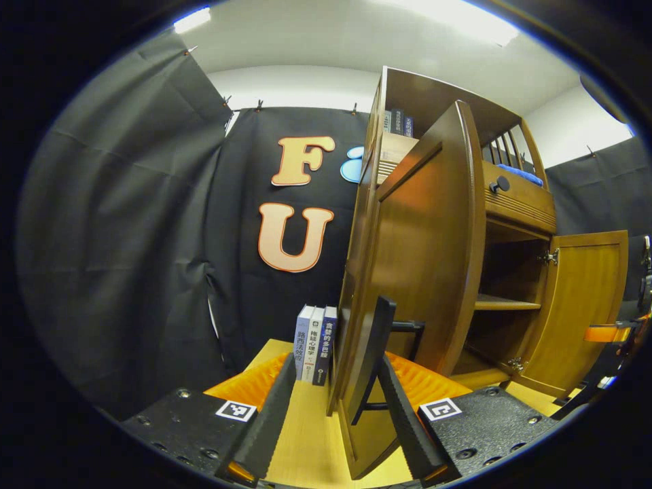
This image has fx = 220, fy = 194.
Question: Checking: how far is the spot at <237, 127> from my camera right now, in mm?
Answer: 870 millimeters

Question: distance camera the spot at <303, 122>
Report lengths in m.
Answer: 0.903 meters

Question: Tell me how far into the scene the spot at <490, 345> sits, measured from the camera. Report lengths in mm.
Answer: 501 millimeters

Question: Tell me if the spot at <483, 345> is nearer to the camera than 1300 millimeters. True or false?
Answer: true

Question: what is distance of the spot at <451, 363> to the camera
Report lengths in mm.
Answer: 120 millimeters

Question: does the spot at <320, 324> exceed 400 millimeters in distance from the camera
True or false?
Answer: true

